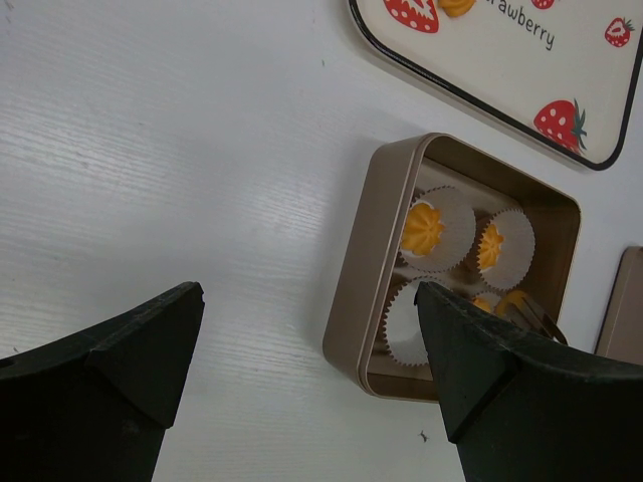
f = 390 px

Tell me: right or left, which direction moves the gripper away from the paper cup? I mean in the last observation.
Left
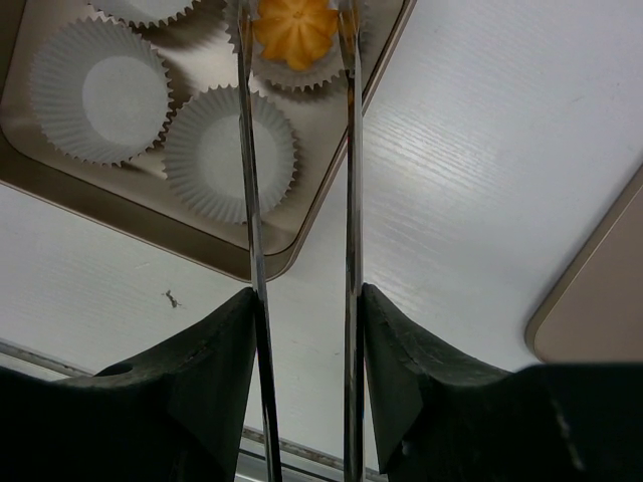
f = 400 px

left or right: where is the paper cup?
Left
